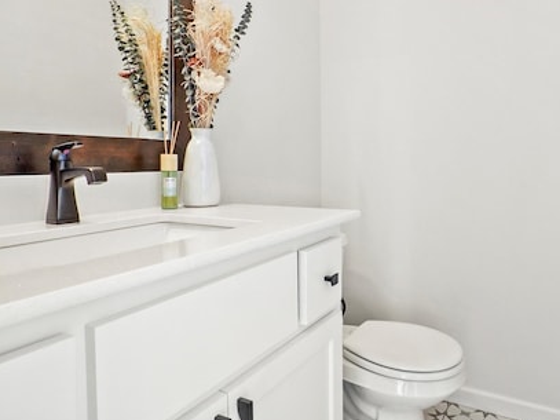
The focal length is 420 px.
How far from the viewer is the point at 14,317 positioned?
419mm

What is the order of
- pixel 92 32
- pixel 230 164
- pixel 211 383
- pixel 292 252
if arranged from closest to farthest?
pixel 211 383 < pixel 292 252 < pixel 92 32 < pixel 230 164

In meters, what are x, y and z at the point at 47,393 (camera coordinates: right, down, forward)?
(-0.23, 0.18, 0.47)

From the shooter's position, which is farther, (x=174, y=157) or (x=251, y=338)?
(x=174, y=157)

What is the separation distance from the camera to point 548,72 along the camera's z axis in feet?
4.74

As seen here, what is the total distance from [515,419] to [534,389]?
0.49ft

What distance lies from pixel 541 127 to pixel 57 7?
1.59 m

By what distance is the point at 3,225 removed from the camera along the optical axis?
0.95 meters

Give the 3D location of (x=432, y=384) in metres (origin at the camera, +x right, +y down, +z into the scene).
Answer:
(0.46, 0.52, 1.23)

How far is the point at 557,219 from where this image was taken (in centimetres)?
148

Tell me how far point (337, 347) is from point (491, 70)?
1.24 meters

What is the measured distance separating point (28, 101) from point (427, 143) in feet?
4.60

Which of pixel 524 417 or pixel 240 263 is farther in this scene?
pixel 524 417

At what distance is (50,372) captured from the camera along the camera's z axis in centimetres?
47

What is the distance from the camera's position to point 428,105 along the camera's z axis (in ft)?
5.61

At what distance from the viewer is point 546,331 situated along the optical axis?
1539 mm

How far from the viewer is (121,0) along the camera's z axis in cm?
112

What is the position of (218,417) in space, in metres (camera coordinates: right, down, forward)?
(-0.09, 0.32, 0.68)

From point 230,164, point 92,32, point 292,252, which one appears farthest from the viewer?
point 230,164

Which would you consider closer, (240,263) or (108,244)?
(240,263)

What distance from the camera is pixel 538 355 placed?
157cm

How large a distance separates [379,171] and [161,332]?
146 cm

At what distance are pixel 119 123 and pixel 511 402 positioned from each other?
1755 mm
